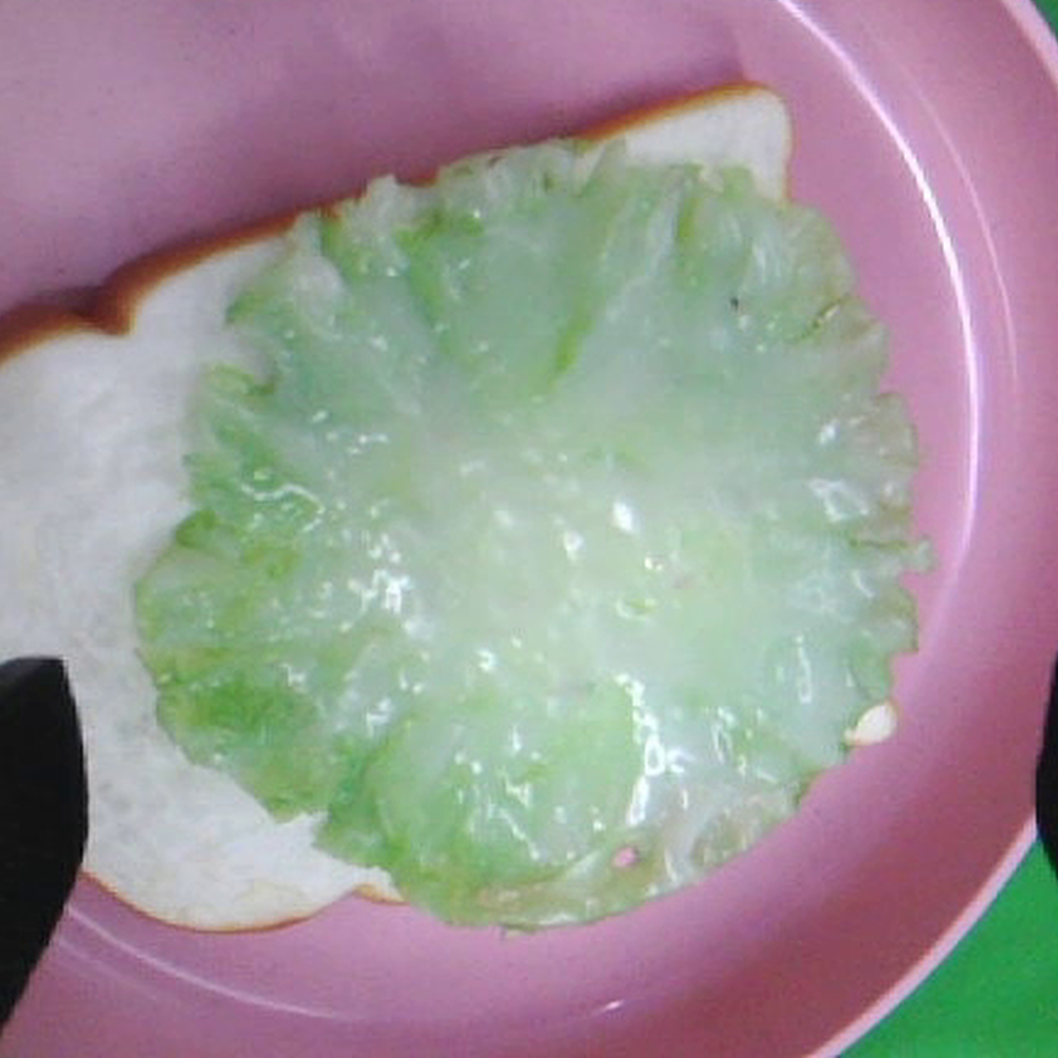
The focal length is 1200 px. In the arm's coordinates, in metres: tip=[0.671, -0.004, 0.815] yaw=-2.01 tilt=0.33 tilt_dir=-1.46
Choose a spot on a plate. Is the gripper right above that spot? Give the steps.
Plate: pixel (47, 81)
Where the gripper would land: (451, 574)
Error right in the picture ~ -0.050 m
Error up in the picture ~ 0.066 m
Picture right, in the arm's axes = (cos(yaw), sin(yaw)) = (cos(-2.01), sin(-2.01)) = (-0.425, -0.905)
Picture up, in the arm's axes = (-sin(yaw), cos(yaw)) = (0.905, -0.425)
Move = error right * picture right + error up * picture up = -0.050 * (-0.425, -0.905) + 0.066 * (0.905, -0.425) = (0.081, 0.017) m
New position = tip + move = (0.671, -0.004) + (0.081, 0.017) = (0.752, 0.013) m
Length of the move = sqrt(0.081**2 + 0.017**2) = 0.083 m
Lined up (within 0.02 m)? 0.083 >= 0.02, so no
